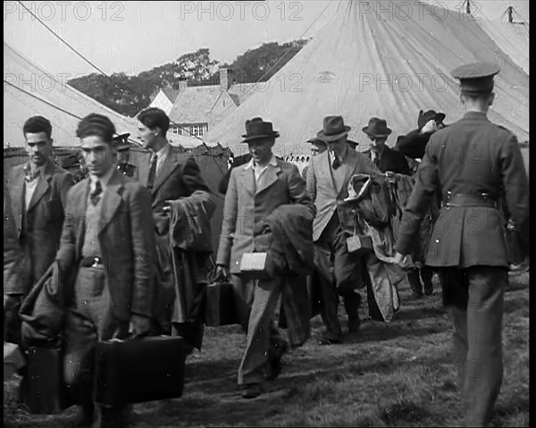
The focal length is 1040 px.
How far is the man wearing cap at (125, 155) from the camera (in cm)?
532.0
